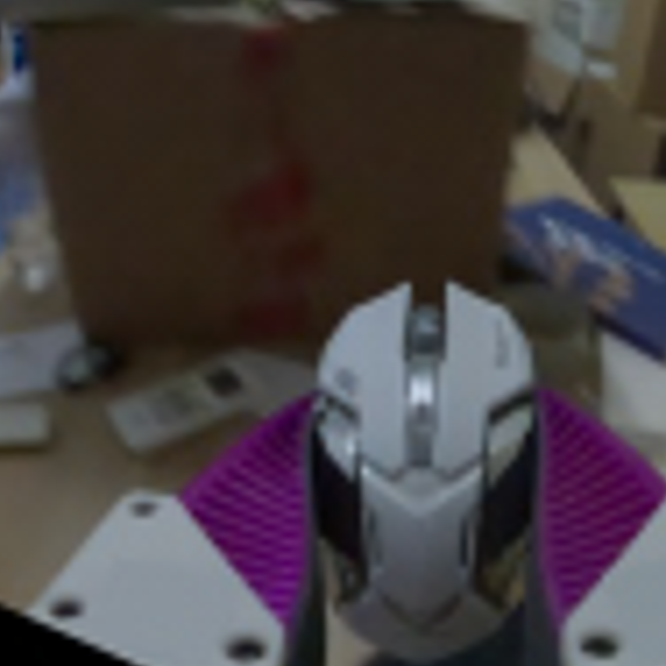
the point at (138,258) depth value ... 532 millimeters
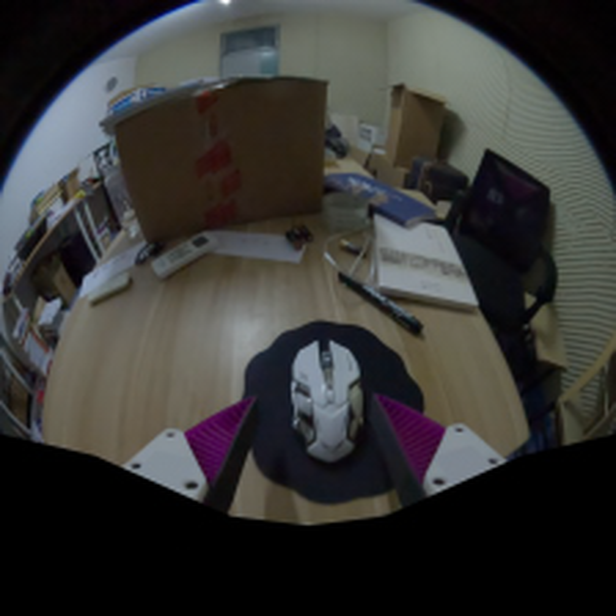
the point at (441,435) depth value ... 87 millimeters
